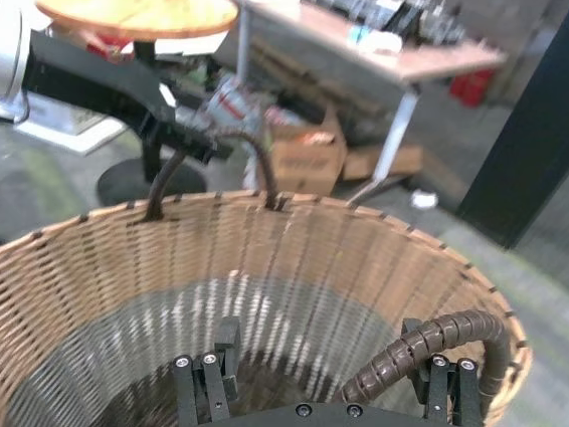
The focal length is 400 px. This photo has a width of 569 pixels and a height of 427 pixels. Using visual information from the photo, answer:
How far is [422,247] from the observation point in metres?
0.424

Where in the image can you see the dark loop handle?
(414, 349)

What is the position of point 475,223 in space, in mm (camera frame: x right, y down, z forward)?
(882, 47, 1805)

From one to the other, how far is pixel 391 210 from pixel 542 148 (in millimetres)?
646

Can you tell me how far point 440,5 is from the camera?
1.451 m

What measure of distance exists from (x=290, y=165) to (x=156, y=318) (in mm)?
1119

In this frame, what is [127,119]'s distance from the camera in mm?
298

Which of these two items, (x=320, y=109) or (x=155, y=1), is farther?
(x=320, y=109)

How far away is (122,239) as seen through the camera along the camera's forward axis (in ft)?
1.258

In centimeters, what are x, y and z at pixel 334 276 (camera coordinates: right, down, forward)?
(6.2, 7.9, 49.4)

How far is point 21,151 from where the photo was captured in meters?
1.772

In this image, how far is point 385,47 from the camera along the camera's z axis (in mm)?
1215

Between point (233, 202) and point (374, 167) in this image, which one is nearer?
point (233, 202)

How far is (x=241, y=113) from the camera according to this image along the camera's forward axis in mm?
2002

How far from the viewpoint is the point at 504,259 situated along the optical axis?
1.690 m

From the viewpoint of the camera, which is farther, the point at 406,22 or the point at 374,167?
the point at 374,167

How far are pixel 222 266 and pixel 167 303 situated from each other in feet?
0.247

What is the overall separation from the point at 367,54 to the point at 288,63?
1472mm
